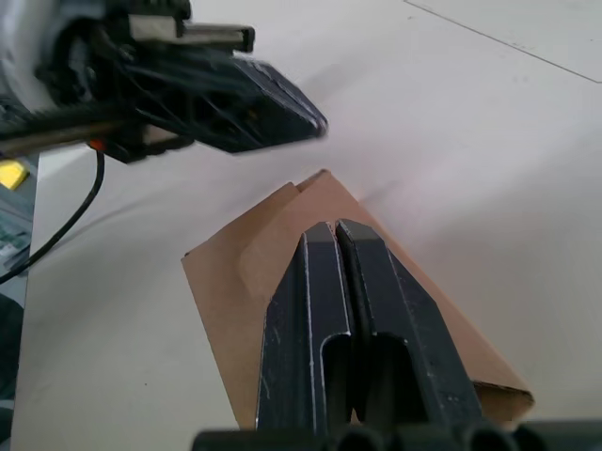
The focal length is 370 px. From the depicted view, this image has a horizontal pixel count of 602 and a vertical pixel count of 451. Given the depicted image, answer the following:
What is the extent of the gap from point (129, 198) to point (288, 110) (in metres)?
0.214

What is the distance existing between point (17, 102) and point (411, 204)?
177 millimetres

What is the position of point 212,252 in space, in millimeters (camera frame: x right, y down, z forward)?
(-35, 11, 141)

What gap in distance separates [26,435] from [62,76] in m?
0.188

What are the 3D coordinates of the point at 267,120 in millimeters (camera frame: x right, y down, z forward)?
(-11, -32, 115)

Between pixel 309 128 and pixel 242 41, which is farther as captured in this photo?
pixel 242 41

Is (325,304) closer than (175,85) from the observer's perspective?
Yes

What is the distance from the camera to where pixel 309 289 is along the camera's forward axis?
0.214 ft

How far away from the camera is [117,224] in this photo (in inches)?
10.60

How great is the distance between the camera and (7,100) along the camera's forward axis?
13.4 centimetres

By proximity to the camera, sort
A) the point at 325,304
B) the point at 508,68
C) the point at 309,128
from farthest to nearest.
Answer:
the point at 508,68 → the point at 309,128 → the point at 325,304

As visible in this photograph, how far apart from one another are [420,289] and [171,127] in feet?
0.332

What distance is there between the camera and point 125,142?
5.40 inches

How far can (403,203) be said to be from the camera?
0.648 feet

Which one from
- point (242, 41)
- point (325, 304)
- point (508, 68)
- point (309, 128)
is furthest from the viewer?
point (508, 68)

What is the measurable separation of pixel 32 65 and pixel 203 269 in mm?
93

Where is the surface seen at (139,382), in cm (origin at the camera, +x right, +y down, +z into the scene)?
(-8.4, 8.2, 18.7)

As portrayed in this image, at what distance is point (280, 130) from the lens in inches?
4.54

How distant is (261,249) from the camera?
134mm

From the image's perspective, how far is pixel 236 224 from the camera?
146 millimetres

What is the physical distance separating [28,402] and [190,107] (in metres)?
0.203

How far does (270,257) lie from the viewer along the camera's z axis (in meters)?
0.131

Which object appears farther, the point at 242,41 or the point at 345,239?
the point at 242,41
